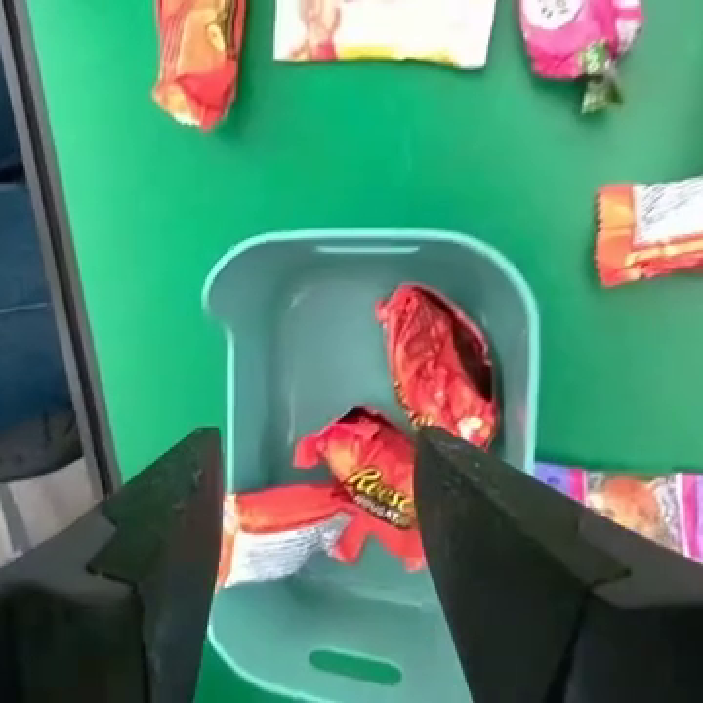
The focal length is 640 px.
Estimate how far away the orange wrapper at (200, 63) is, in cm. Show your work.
Actual size ≈ 2.9 cm
Endpoints: (160, 62), (236, 65)
Apparent size = √((236 - 160)² + (65 - 62)²) = 76 px
Depth = focal length · actual size / apparent size = 640 · 2.9 / 76 = 24.4 cm
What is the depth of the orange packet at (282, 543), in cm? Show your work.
Actual size ≈ 3.1 cm
Endpoints: (274, 489), (287, 574)
Apparent size = √((287 - 274)² + (574 - 489)²) = 86 px
Depth = focal length · actual size / apparent size = 640 · 3.1 / 86 = 23.1 cm
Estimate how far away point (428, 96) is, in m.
0.233
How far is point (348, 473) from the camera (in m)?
0.230
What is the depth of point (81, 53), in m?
0.282
